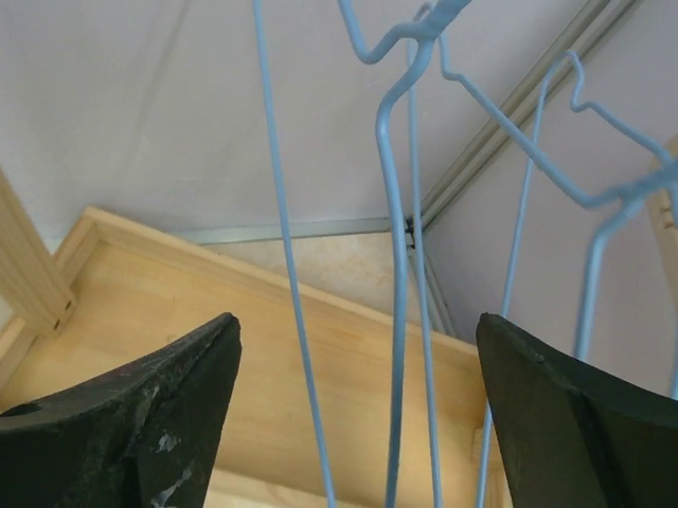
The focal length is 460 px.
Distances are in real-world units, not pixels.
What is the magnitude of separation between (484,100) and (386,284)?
285 millimetres

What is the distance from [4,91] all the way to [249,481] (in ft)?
1.324

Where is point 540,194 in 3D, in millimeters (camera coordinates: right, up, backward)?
(249, 74, -547)

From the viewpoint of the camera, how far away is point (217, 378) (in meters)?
0.128

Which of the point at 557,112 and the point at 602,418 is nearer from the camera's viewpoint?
the point at 602,418

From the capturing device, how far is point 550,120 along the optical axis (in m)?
0.522

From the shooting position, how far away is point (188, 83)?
0.427 metres

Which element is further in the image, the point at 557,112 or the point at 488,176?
the point at 488,176

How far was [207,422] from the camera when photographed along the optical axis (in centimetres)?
12.0

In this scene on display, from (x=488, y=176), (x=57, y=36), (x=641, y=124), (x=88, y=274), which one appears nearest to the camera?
(x=57, y=36)

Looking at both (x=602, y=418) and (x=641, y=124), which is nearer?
(x=602, y=418)

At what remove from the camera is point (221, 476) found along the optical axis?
17.44 inches

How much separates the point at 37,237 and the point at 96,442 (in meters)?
0.361

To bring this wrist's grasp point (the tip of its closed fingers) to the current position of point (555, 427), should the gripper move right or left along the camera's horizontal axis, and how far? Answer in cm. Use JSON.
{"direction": "right", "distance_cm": 3.5}

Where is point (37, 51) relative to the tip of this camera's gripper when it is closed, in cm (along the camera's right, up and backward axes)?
(-24.0, 17.9, -22.2)

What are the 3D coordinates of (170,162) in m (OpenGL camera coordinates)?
(-0.183, 0.100, -0.514)

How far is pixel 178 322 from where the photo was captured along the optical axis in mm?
544

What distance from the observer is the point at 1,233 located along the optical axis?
0.325 meters

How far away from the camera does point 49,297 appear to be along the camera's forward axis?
1.447 ft

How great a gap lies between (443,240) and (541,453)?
64.8cm

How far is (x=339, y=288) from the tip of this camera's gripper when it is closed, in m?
0.492

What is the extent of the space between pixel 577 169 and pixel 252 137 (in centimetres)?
36.5

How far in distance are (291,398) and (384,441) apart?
4.92 inches

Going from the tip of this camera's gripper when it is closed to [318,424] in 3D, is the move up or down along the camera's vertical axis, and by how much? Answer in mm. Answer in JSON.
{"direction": "down", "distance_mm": 174}

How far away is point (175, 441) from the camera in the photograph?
101 mm

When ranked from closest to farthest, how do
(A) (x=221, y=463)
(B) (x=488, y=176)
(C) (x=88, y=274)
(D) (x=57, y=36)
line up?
1. (D) (x=57, y=36)
2. (A) (x=221, y=463)
3. (C) (x=88, y=274)
4. (B) (x=488, y=176)

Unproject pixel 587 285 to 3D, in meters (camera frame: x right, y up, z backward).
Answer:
(0.283, -0.036, -0.499)
